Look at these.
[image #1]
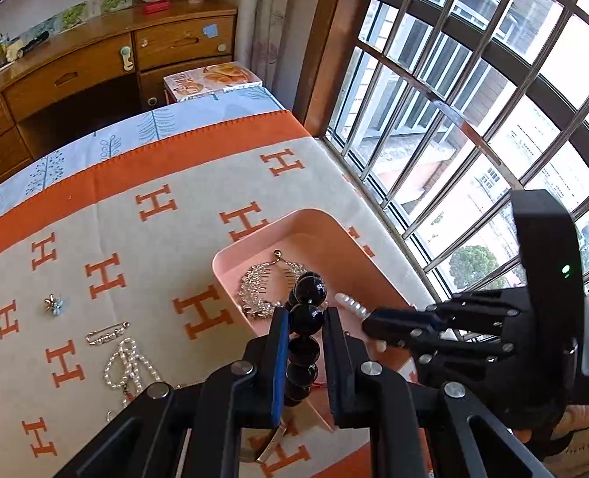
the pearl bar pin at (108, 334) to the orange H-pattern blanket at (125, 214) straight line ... 14.5cm.
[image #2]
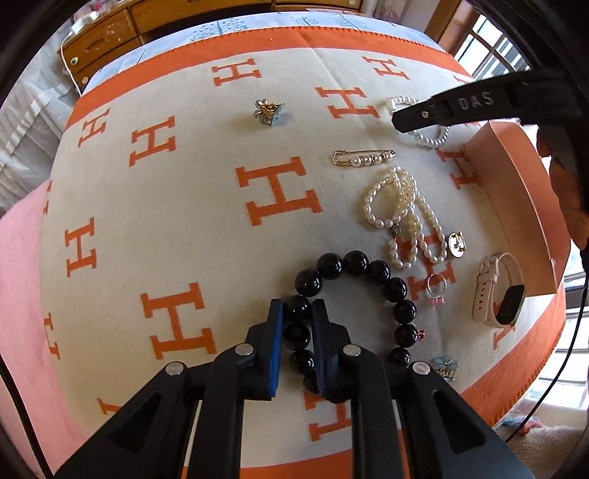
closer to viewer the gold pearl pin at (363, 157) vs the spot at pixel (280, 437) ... The spot at pixel (280, 437).
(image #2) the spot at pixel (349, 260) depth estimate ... 13.0cm.
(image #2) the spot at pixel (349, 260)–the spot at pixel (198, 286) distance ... 9.3cm.
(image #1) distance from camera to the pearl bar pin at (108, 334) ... 20.8cm.
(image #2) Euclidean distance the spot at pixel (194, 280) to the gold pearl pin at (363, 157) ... 14.1cm.
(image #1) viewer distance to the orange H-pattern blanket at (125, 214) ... 28.3cm.
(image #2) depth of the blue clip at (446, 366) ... 12.4cm.
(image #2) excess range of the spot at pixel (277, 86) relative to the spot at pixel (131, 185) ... 2.6cm.
